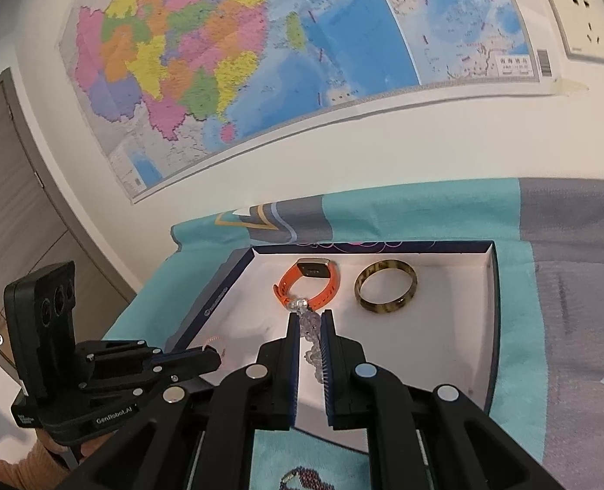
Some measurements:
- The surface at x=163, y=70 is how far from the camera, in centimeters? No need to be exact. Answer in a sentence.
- The distance from the camera to the surface at x=163, y=70 is 33 cm.
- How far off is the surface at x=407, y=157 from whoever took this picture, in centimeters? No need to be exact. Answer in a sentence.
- The surface at x=407, y=157 has a depth from the camera of 28 cm.
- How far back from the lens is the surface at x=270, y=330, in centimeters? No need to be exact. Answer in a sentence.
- From the viewpoint of this photo, the surface at x=270, y=330 is 27 cm away.
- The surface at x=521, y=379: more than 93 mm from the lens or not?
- Yes
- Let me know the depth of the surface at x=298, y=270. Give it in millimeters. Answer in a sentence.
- In camera coordinates, the surface at x=298, y=270 has a depth of 308 mm.
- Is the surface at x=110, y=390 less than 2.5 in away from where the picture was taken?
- No
